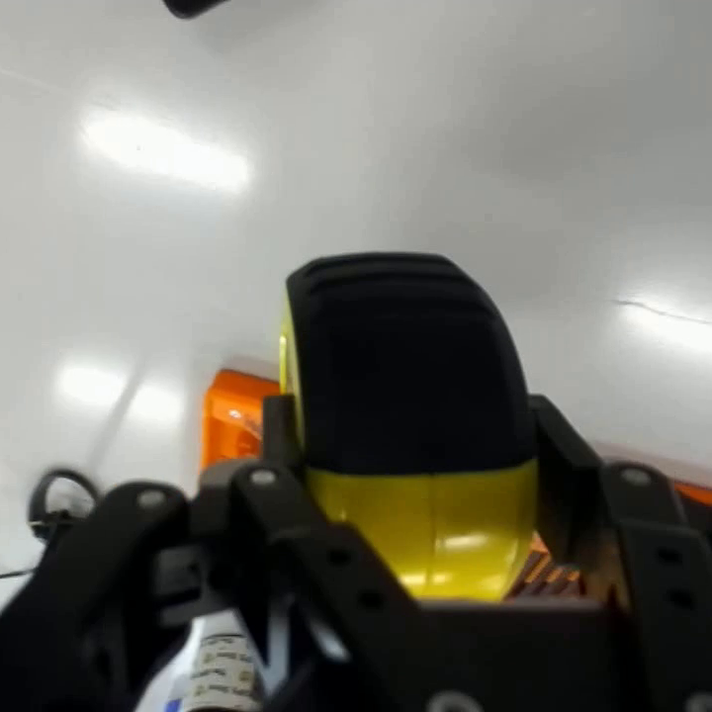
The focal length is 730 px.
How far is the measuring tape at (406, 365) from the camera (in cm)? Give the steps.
Physical size ~ 4.6 cm
Edge pixels: (302, 456), (528, 400)
Size in pixels = sqrt((528 - 302)**2 + (456 - 400)**2) = 233 px
Depth = focal length * physical size / size in pixels = 730 * 4.6 / 233 = 14.4 cm
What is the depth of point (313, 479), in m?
0.134
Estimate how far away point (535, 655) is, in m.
0.088
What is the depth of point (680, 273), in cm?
24.6
